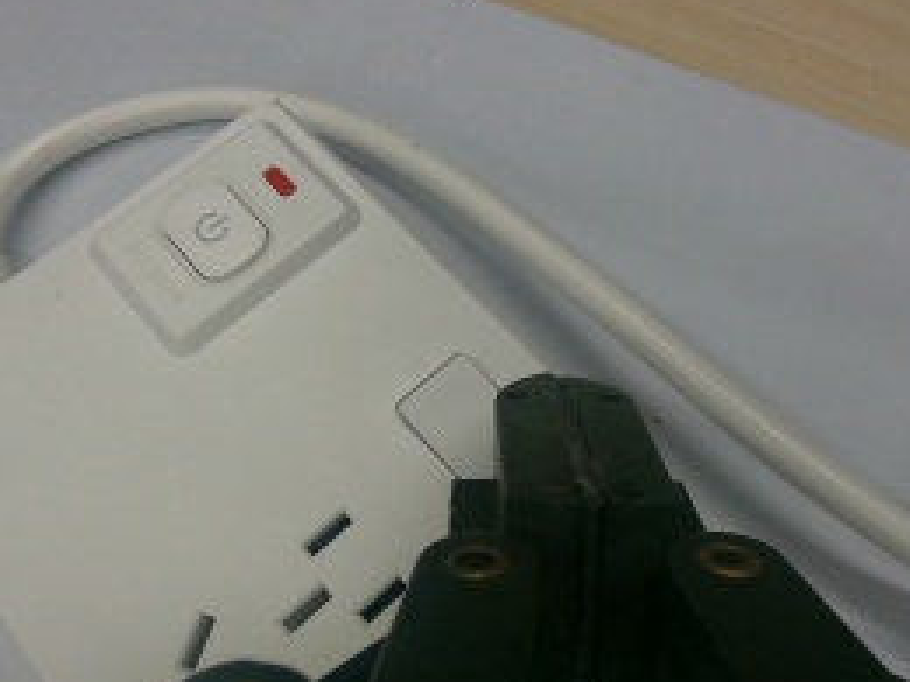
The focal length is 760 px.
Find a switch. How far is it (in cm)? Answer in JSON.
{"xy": [215, 232], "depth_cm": 12.5}
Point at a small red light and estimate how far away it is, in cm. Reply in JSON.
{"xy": [274, 176], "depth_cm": 13.0}
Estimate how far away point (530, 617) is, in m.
0.065
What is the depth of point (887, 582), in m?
0.130
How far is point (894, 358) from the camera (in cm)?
14.4
